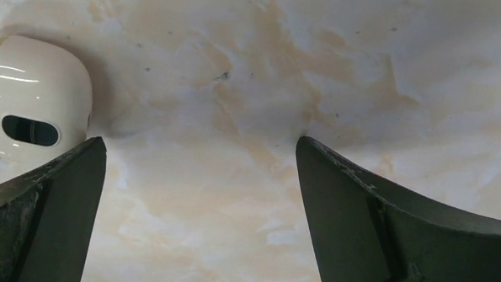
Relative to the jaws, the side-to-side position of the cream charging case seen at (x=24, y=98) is 5.9 centimetres left.
